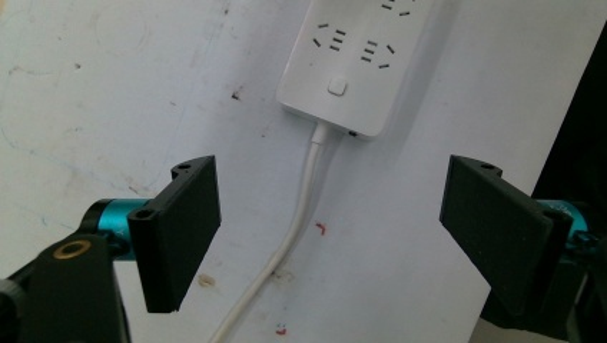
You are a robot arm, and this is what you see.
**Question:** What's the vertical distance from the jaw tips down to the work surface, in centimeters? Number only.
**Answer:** 15.1

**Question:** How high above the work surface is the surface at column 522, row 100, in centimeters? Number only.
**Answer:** 0.0

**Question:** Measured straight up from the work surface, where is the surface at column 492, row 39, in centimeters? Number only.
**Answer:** 0.0

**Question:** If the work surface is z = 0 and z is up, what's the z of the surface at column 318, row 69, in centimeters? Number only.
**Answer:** 2.9

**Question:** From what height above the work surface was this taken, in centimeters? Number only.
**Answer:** 26.5

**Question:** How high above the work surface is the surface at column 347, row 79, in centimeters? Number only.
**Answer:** 2.9

